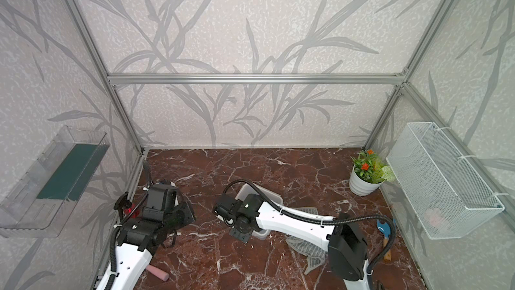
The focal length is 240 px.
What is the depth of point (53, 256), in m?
0.72
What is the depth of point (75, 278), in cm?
80.4
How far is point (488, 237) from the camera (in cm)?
66.3
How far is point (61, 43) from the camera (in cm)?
74.9
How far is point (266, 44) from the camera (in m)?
0.88
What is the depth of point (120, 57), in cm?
90.7
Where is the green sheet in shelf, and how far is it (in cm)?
(73, 178), 63.8 cm
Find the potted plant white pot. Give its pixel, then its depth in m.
(371, 167), 0.941 m
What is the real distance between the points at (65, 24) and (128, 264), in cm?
79.9
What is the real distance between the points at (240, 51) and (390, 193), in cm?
90.2
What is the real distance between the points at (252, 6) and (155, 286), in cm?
100.0
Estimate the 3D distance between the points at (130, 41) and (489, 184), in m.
1.20
